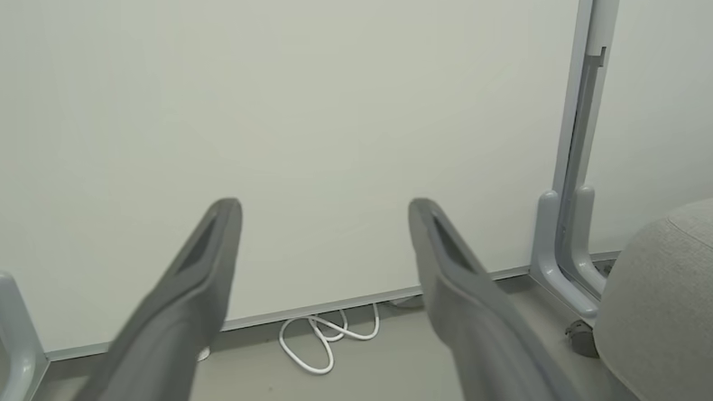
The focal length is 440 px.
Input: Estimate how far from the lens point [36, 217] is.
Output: 63.8 centimetres
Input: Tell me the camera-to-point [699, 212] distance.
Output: 54.8 centimetres
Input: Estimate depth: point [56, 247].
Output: 66.3 centimetres
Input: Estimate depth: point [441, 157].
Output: 76.4 centimetres
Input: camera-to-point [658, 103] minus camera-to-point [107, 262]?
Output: 13.7 centimetres
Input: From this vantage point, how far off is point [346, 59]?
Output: 65.6 centimetres
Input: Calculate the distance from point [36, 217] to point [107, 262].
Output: 12.4 centimetres
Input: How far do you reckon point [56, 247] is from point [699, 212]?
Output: 89.6 centimetres
